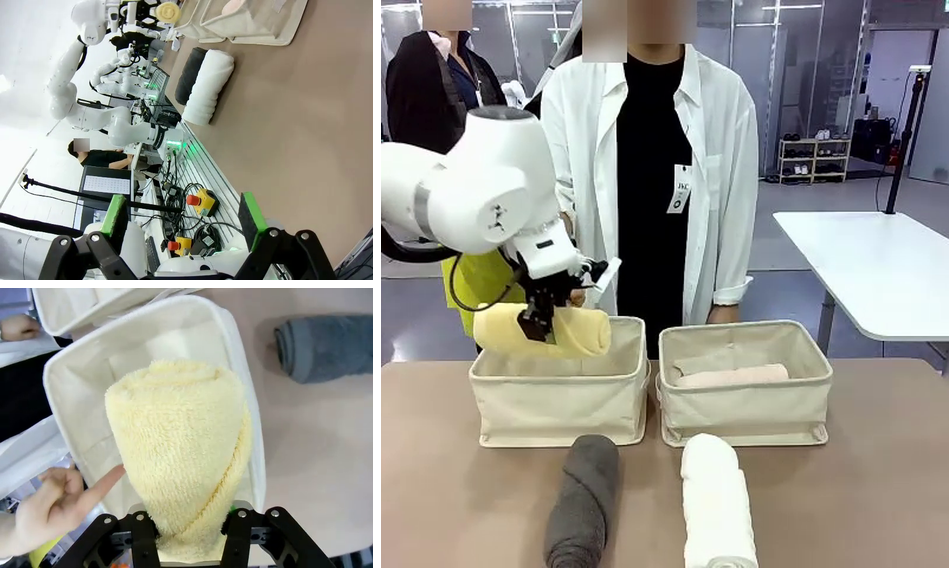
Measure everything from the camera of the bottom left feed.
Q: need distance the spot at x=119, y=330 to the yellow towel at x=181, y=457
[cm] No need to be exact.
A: 16 centimetres
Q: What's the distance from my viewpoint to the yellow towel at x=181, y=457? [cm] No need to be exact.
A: 8 centimetres
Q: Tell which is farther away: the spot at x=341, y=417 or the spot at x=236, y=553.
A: the spot at x=341, y=417
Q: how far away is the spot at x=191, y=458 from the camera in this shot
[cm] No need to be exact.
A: 9 centimetres
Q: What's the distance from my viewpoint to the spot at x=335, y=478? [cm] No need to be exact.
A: 31 centimetres
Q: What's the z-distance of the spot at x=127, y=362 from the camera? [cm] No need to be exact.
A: 32 centimetres
